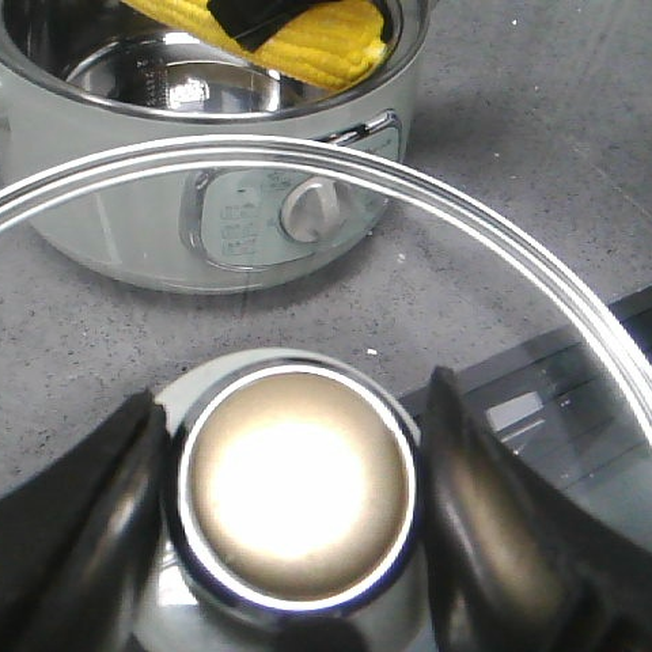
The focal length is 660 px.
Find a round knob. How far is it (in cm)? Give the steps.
Location: (311, 213)
Endpoints: (280, 217), (341, 204)
Apparent size = sqrt((341 - 280)**2 + (217 - 204)**2) = 62 px
True size ~ 3.0 cm
Depth = focal length * true size / apparent size = 660 * 3.0 / 62 = 31.9 cm
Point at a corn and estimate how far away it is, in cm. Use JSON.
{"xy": [329, 46], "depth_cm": 34.2}
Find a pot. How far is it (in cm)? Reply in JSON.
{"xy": [227, 241], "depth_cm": 32.3}
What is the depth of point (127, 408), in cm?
10.9
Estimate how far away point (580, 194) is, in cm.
48.2
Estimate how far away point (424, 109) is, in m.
0.529
